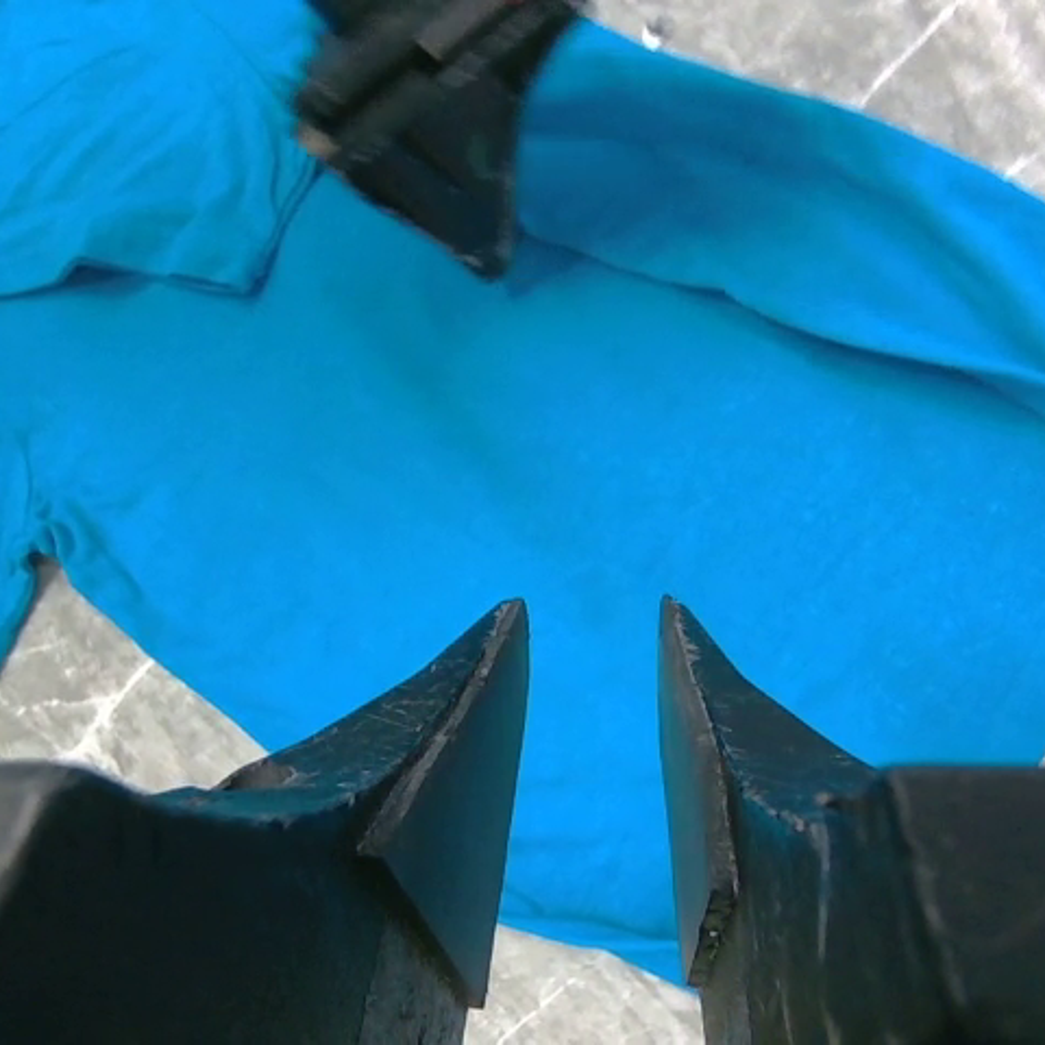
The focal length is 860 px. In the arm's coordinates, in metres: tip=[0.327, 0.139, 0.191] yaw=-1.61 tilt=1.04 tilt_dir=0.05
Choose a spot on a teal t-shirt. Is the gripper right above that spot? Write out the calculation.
Teal t-shirt: pixel (793, 375)
Where the gripper would land: (684, 642)
Error right in the image: about 0.043 m
Error up in the image: about 0.102 m
Image right, in the arm's axes = (cos(yaw), sin(yaw)) = (cos(-1.61), sin(-1.61)) = (-0.039, -0.999)
Image up, in the arm's axes = (-sin(yaw), cos(yaw)) = (0.999, -0.039)
Move = error right * image right + error up * image up = 0.043 * (-0.039, -0.999) + 0.102 * (0.999, -0.039) = (0.100, -0.047) m
Goal = tip + move = (0.327, 0.139) + (0.100, -0.047) = (0.427, 0.092) m
Distance to move = sqrt(0.100^2 + (-0.047)^2) = 0.110 m
Lined up (within 0.02 m)? 0.110 >= 0.02, so no
